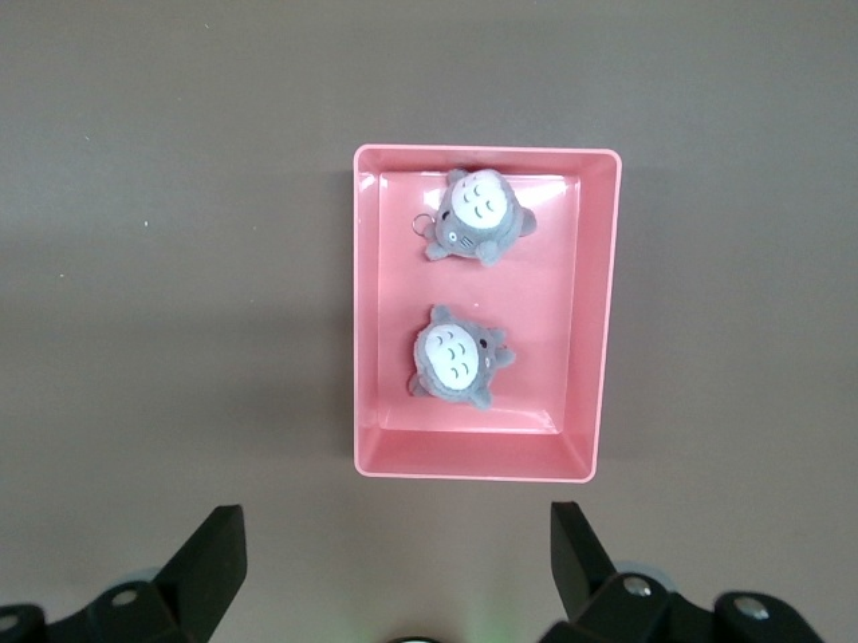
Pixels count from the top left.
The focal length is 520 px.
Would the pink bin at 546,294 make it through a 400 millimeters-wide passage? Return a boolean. True
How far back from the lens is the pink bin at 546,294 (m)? 0.583 meters
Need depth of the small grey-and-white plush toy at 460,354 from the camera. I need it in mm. 529 millimeters
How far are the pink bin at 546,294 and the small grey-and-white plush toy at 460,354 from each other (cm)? 13.0 centimeters
